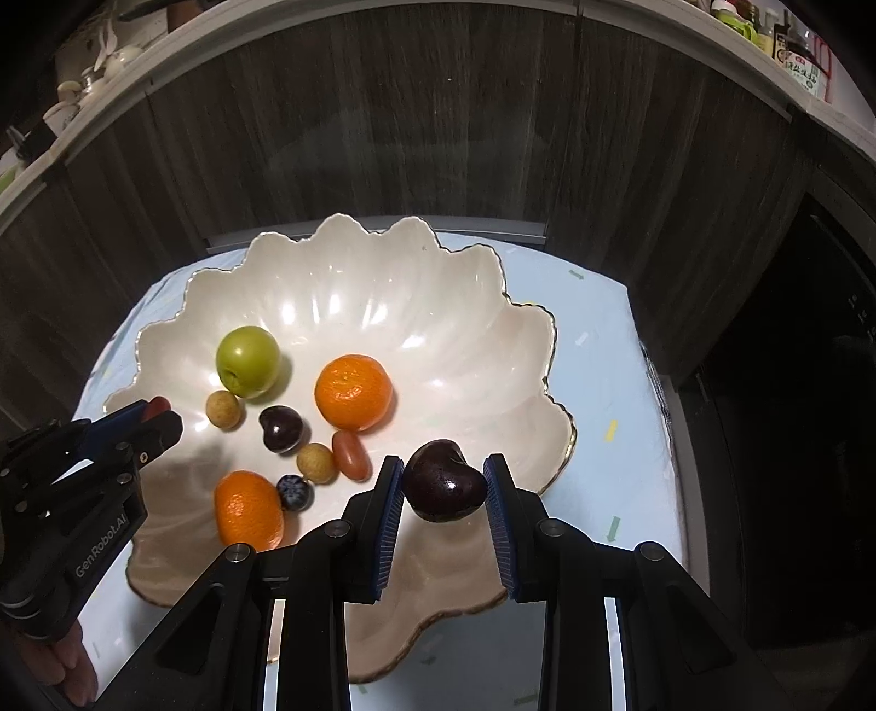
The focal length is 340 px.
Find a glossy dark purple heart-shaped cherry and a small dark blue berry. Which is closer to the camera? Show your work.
Glossy dark purple heart-shaped cherry: pixel (442, 490), depth ≈ 10.4 cm
Small dark blue berry: pixel (296, 492), depth ≈ 16.9 cm
Compare the depths: 10.4 < 16.9
Closer to the camera: glossy dark purple heart-shaped cherry
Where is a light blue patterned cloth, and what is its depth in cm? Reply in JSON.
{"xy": [616, 490], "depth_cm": 17.6}
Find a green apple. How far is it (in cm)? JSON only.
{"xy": [247, 354], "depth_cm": 18.8}
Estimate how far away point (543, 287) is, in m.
0.270
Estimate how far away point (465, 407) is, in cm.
20.1
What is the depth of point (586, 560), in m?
0.064
